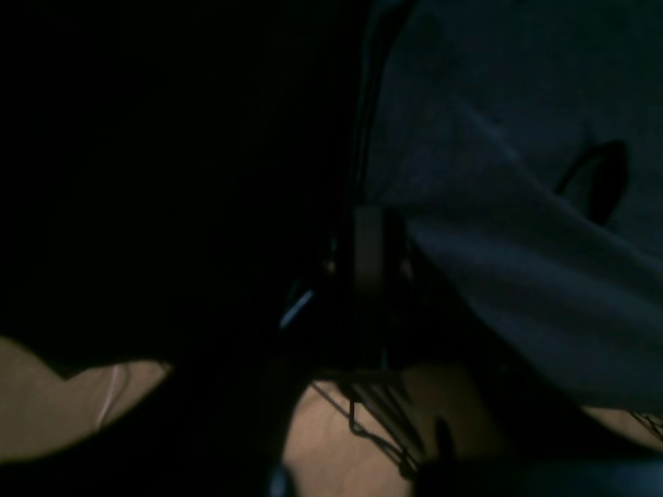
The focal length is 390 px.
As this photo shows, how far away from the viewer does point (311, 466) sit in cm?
99.4

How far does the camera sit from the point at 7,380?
73.2 cm

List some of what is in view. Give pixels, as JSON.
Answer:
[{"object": "T-shirt", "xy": [571, 204]}]

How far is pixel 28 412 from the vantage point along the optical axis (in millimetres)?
754

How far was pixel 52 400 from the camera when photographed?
30.03 inches

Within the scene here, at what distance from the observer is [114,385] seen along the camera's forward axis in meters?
0.79

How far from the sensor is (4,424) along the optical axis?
746 mm

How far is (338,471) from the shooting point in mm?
1027
